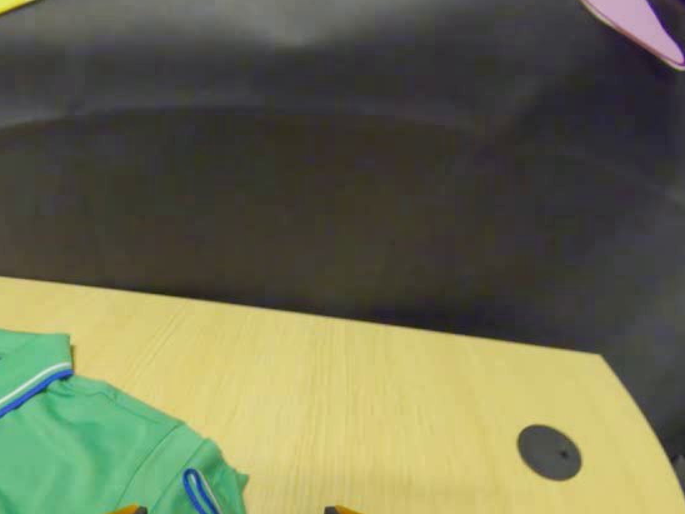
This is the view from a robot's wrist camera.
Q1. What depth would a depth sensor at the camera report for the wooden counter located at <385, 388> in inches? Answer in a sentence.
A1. The wooden counter located at <385, 388> appears at a camera distance of 9.6 inches.

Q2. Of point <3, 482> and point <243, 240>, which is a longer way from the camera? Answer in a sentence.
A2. Out of point <3, 482> and point <243, 240>, the one further from the camera is point <243, 240>.

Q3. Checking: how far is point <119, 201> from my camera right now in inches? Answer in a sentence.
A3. The distance from the camera to point <119, 201> comes out to 11.6 inches.

